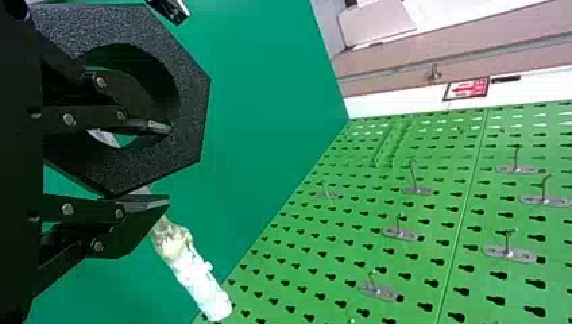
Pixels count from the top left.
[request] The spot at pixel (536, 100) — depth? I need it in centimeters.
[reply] 103.7 cm.
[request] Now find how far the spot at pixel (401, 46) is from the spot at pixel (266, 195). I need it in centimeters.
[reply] 179.4 cm.
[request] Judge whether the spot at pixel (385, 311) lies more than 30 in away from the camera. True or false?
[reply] False.
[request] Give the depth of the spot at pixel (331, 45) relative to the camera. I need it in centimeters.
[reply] 267.4 cm.
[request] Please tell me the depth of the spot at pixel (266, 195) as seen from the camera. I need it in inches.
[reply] 34.5 in.
